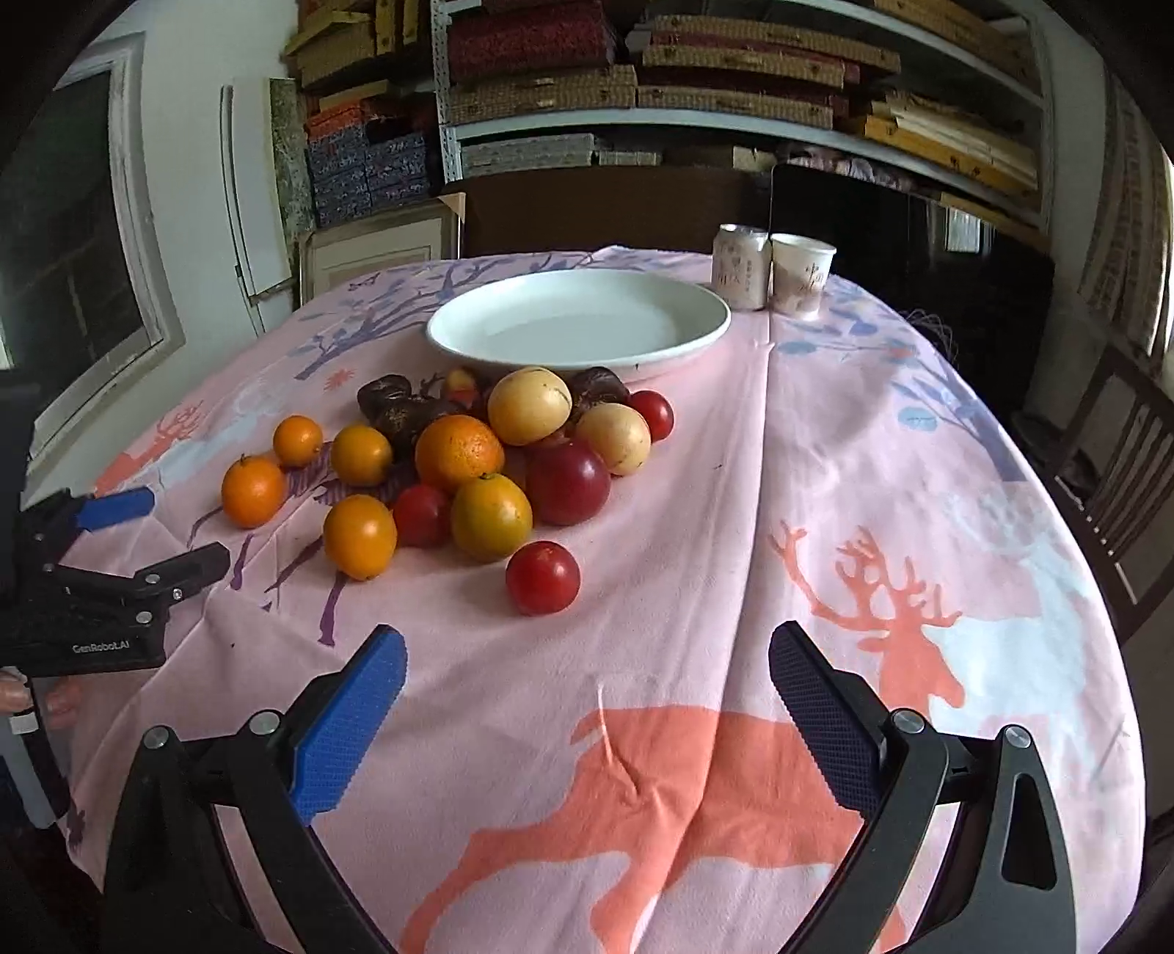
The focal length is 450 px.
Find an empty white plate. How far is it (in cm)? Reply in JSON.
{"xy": [580, 320], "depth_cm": 40.4}
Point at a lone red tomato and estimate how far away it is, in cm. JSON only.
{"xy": [541, 577], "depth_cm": 16.9}
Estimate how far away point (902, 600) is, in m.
0.169
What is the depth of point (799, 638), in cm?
9.5
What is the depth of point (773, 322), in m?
0.407
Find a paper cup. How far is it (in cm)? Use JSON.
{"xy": [802, 274], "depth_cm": 38.5}
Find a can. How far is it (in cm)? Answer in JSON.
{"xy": [742, 266], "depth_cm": 40.4}
